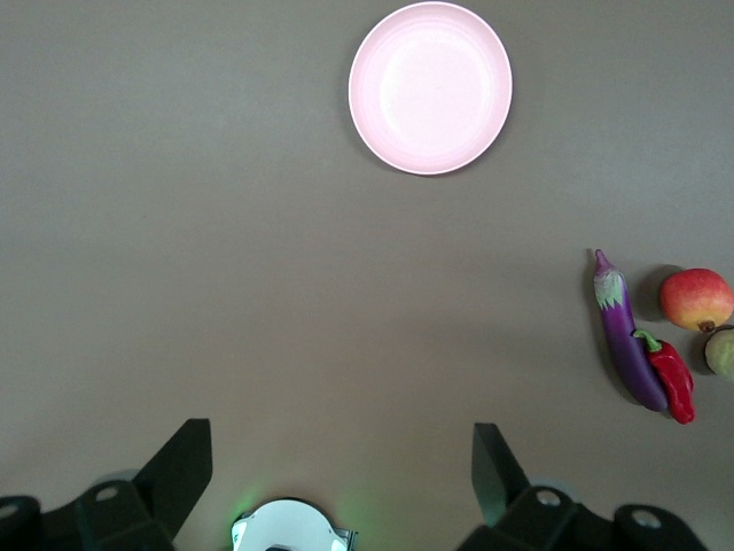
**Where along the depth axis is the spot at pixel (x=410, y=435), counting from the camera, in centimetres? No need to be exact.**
67 cm

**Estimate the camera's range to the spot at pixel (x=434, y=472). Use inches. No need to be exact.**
27 in

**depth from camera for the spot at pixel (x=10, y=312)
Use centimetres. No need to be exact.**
66 cm

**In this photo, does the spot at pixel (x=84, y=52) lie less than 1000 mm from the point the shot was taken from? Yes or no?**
yes

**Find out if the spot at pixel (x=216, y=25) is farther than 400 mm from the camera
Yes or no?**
yes

